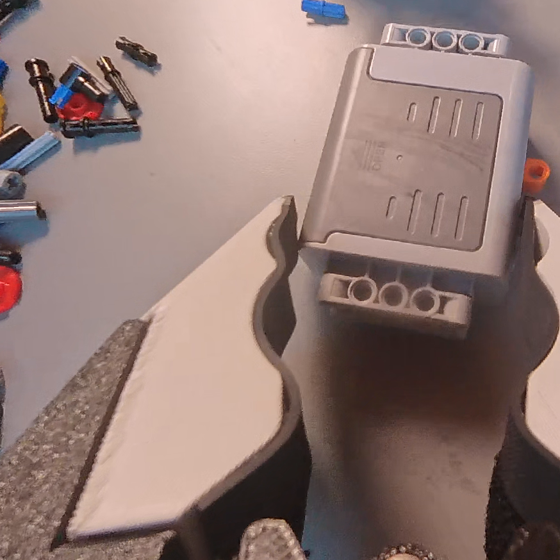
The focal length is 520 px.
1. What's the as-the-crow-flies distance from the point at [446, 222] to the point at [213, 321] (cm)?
6.5
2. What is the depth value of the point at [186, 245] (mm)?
182
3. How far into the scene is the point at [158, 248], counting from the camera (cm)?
18.4
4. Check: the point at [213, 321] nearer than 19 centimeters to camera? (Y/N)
Y
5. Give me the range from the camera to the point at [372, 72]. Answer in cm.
14.6
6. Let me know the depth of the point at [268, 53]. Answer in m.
0.193
